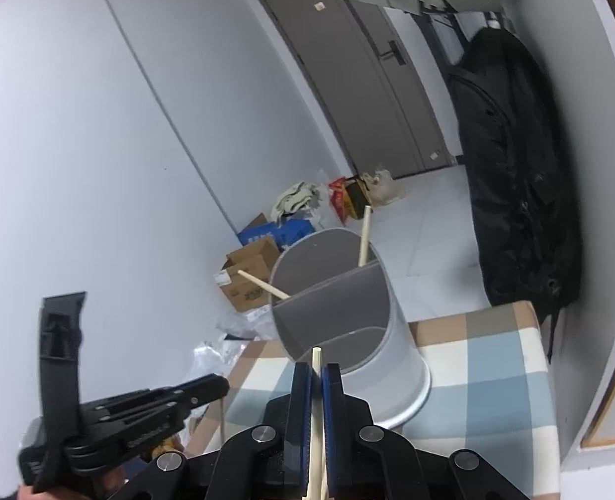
### Judging by depth only, is the spot at [157, 124] nearer to the viewer than the holder at pixel [404, 369]?
No.

### Guess how far the spot at [436, 376] is from the lens.
0.29 m.

### I need to know: is the spot at [287, 64] nearer the camera than the spot at [374, 450] is?
No.

### Depth reading at the spot at [401, 368]?
0.24 m.

### Could you estimate how far the spot at [218, 88] is from the camera?
1.62 m.

### Say the depth of the spot at [357, 325].
0.29 m.

### Roughly how far is the holder at pixel [404, 369] from the spot at [374, 450] in the actual scene?
0.20 m.

